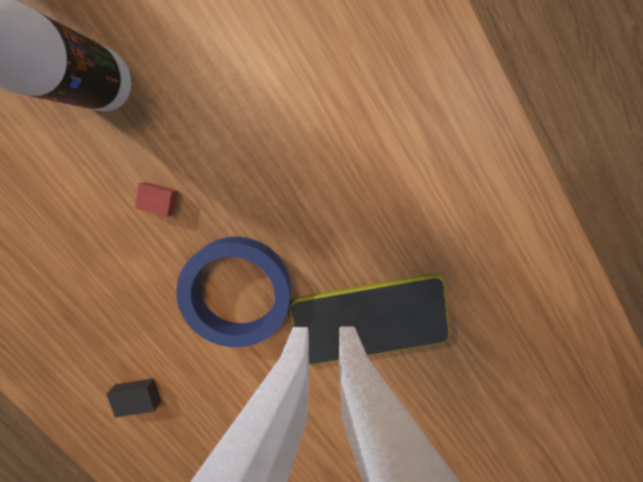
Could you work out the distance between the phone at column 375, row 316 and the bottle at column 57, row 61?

From the phone at column 375, row 316 to the bottle at column 57, row 61 it is 30.6 centimeters.

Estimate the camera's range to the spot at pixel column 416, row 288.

Seen from the camera, the spot at pixel column 416, row 288 lies at a depth of 32.4 centimeters.

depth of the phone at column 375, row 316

From the viewpoint of this photo, the phone at column 375, row 316 is 33.0 centimeters away.

